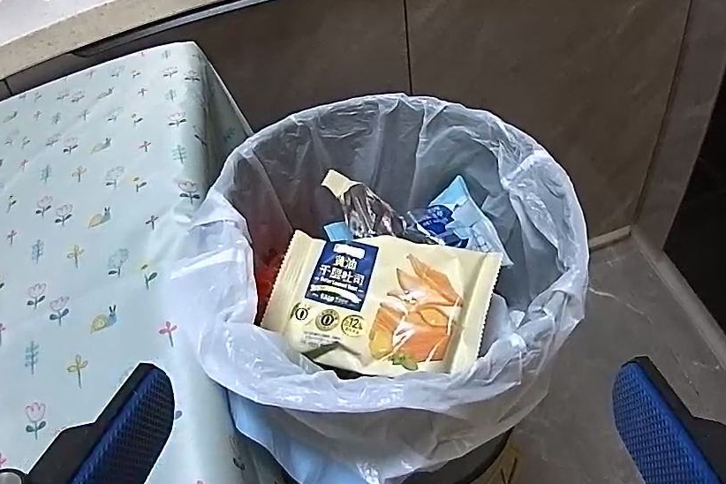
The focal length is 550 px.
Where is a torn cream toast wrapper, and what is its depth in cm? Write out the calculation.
Location: (383, 306)
Edges: (273, 287), (484, 322)
Span in the image = sqrt((484 - 273)**2 + (322 - 287)**2) = 214 px
True span ~ 13.9 cm
Depth = focal length * true span / span in the image = 550 * 13.9 / 214 = 35.7 cm
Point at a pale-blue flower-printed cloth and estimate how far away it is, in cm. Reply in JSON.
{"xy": [30, 223], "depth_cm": 36.8}
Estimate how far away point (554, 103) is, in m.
0.848
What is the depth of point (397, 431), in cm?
28.3
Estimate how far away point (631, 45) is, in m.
0.808
